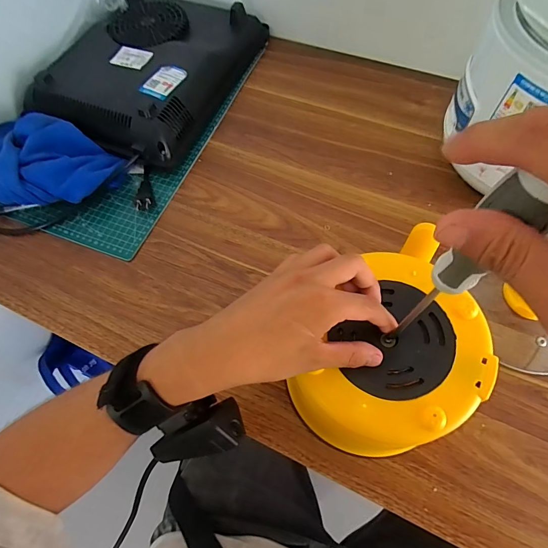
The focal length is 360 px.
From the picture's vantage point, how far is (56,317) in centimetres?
44.4

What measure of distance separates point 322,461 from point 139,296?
0.285 m

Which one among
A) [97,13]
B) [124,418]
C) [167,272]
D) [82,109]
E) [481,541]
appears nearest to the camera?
[124,418]

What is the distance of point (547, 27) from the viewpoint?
12.58 inches

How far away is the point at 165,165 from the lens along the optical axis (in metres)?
0.524

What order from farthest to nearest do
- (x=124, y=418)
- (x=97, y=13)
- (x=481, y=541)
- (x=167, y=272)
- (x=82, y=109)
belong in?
(x=97, y=13) > (x=82, y=109) > (x=167, y=272) > (x=481, y=541) > (x=124, y=418)

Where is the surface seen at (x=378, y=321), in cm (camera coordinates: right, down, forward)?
(7.7, 3.5, 26.2)

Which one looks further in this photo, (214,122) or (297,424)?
(214,122)

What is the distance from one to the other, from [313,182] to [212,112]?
20.4cm

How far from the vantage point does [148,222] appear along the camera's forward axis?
1.632 feet

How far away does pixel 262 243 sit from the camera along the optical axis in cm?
47.1

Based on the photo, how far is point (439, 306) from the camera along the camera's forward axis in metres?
0.290

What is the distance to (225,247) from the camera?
471 mm

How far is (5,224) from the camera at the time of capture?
51.7 centimetres

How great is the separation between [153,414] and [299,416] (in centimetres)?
18.1

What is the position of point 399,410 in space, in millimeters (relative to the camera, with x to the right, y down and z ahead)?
(89, 97, 249)

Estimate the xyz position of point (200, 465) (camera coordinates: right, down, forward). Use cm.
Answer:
(-10.6, 27.5, 50.3)

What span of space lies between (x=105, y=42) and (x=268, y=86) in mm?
265

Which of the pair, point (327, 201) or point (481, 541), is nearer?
point (481, 541)

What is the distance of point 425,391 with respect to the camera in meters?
0.260

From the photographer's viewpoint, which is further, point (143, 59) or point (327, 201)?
point (143, 59)

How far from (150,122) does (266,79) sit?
0.227 metres

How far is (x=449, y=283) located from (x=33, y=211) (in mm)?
557
